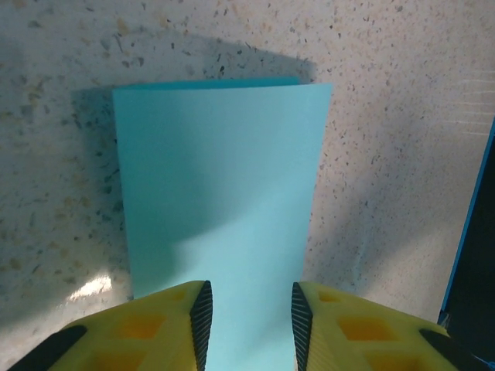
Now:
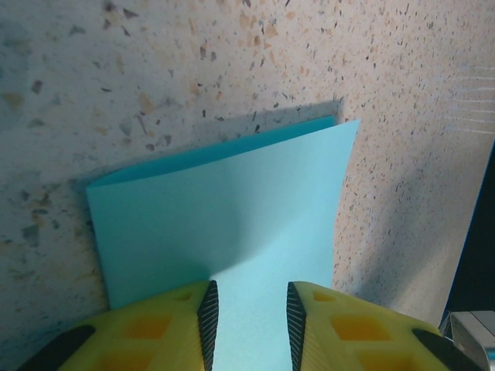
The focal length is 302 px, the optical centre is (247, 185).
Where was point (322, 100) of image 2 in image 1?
[286, 56]
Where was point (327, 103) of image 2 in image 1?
[291, 60]
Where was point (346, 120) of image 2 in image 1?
[312, 80]
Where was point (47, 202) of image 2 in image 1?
[41, 89]
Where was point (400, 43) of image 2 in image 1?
[366, 19]
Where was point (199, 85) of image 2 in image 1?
[168, 21]
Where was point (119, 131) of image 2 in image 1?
[100, 45]
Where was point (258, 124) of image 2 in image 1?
[223, 66]
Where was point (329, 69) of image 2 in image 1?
[292, 30]
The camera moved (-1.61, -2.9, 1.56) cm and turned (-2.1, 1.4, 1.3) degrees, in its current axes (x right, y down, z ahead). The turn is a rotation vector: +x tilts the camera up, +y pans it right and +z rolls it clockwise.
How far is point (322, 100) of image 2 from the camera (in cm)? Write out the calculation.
Same point in image 1: (286, 56)
Lens distortion: small
With the camera's turn undone = (286, 56) rotated by (2.1, -1.4, -1.3) degrees = (276, 42)
Disparity in y = 42 − 100 = -58 px
Pixels from centre = 42 − 185 = -143 px
Depth = (focal length × move down − pixels from centre × move ahead) / disparity = (302 × (-2.9) − (-143) × 1.56) / (-58) = (-875.8 − (-223.08)) / (-58) = -652.72 / (-58) = 11.3 cm
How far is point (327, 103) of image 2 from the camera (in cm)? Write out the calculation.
Same point in image 1: (291, 60)
Lens distortion: small
With the camera's turn undone = (291, 60) rotated by (2.1, -1.4, -1.3) degrees = (281, 46)
Disparity in y = 46 − 103 = -57 px
Pixels from centre = 46 − 185 = -139 px
Depth = (focal length × move down − pixels from centre × move ahead) / disparity = (302 × (-2.9) − (-139) × 1.56) / (-57) = (-875.8 − (-216.84)) / (-57) = -658.96 / (-57) = 11.6 cm
